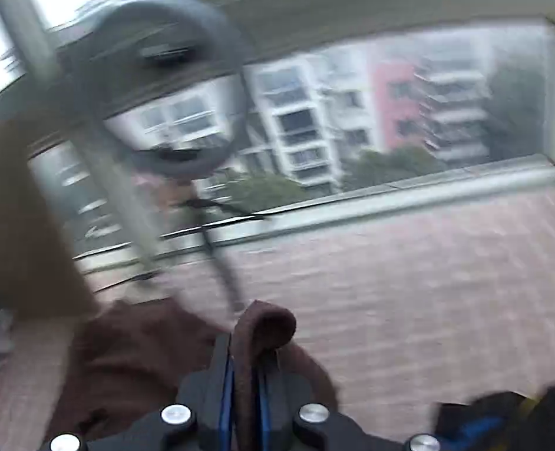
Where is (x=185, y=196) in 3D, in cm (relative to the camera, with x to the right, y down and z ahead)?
(-12.1, -3.9, 47.0)

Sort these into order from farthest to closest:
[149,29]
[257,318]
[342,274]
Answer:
[342,274], [149,29], [257,318]

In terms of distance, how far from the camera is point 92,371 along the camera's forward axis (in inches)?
18.76

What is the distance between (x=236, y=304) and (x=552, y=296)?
1.484ft

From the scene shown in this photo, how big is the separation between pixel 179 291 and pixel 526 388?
1.737 ft

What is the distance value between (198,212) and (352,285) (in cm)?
23.5

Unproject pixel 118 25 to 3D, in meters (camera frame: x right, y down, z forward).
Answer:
(-0.178, -0.240, 0.349)

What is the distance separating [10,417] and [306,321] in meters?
0.531

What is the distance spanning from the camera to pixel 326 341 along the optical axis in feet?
1.428

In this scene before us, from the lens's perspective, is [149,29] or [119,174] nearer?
[149,29]

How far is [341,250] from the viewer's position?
1.833ft

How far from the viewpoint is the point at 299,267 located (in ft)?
1.823

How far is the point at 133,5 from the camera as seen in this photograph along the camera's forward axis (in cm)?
32.5

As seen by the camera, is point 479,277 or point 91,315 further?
point 91,315

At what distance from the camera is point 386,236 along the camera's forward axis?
21.86 inches

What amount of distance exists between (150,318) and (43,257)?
248 millimetres

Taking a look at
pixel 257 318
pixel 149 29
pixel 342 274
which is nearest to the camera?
pixel 257 318

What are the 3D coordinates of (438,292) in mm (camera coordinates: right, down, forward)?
(215, 85, 442)

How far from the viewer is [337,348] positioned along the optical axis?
42.2 cm

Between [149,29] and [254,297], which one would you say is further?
[254,297]

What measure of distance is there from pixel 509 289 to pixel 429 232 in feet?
0.539

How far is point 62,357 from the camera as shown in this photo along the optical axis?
524mm

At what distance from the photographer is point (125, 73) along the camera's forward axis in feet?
1.340
